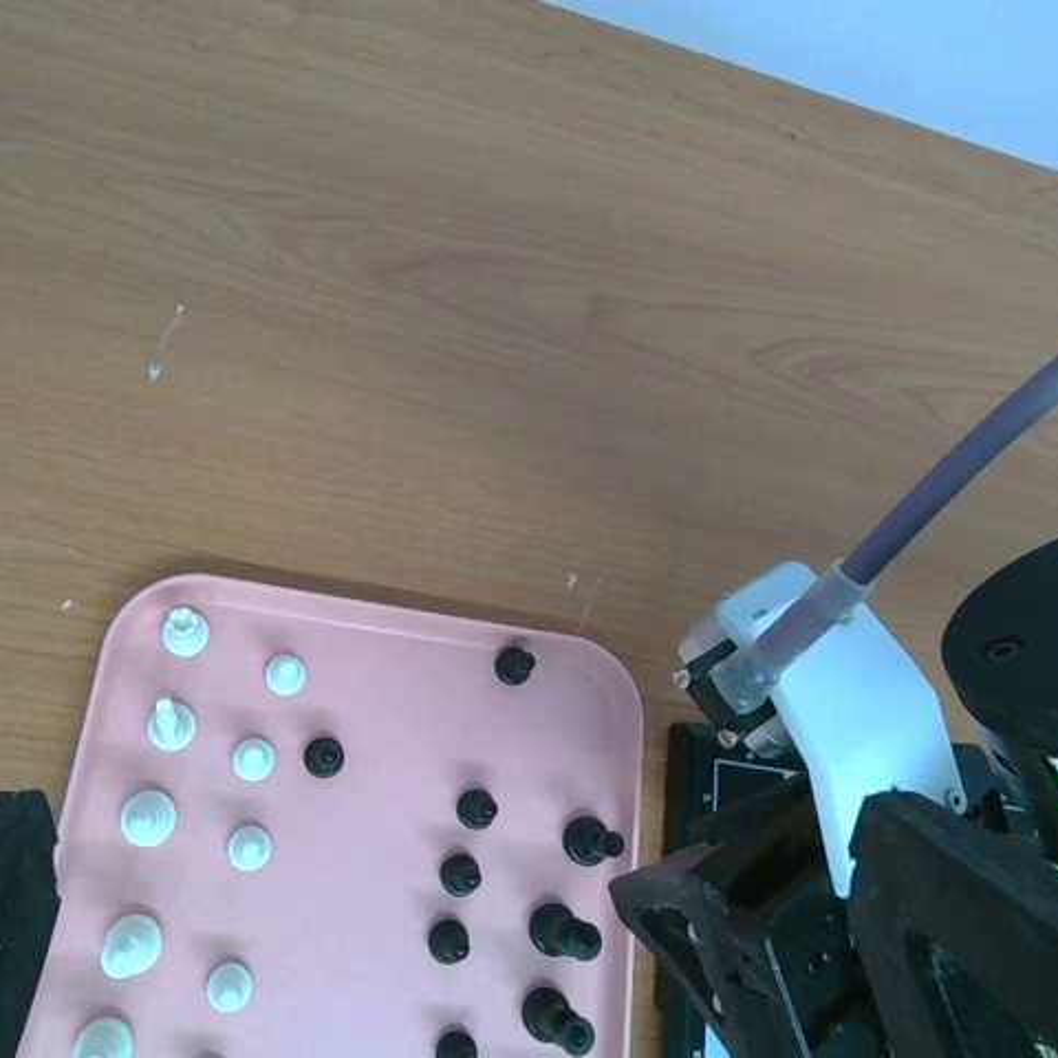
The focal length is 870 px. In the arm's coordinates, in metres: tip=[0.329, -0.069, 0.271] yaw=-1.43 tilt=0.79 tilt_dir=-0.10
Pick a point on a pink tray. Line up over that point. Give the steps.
Pink tray: at (327, 924)
Going straight down, the gripper lands at: (295, 832)
Offset right in the picture ≈ 0.013 m
Offset up in the picture ≈ -0.033 m
Picture right, in the arm's axes = (cos(yaw), sin(yaw)) = (cos(-1.43), sin(-1.43)) = (0.140, -0.990)
Picture up, in the arm's axes = (-sin(yaw), cos(yaw)) = (0.990, 0.140)
Move = offset right * picture right + offset up * picture up = 0.013 * (0.140, -0.990) + (-0.033) * (0.990, 0.140) = (-0.031, -0.017) m
New position = tip + move = (0.329, -0.069) + (-0.031, -0.017) = (0.298, -0.086) m
Length of the move = sqrt((-0.031)^2 + (-0.017)^2) = 0.035 m
Lined up before moving (within 0.02 m)? 0.035 >= 0.02, so no
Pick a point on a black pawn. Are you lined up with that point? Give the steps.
Black pawn: at (547, 1012)
Going straight down, the gripper lands at: (295, 832)
Offset right in the picture ≈ 0.098 m
Offset up in the picture ≈ -0.065 m
Picture right, in the arm's axes = (cos(yaw), sin(yaw)) = (cos(-1.43), sin(-1.43)) = (0.140, -0.990)
Picture up, in the arm's axes = (-sin(yaw), cos(yaw)) = (0.990, 0.140)
Move = offset right * picture right + offset up * picture up = 0.098 * (0.140, -0.990) + (-0.065) * (0.990, 0.140) = (-0.051, -0.106) m
New position = tip + move = (0.329, -0.069) + (-0.051, -0.106) = (0.278, -0.175) m
Length of the move = sqrt((-0.051)^2 + (-0.106)^2) = 0.118 m
Lined up (within 0.02 m)? 0.118 >= 0.02, so no
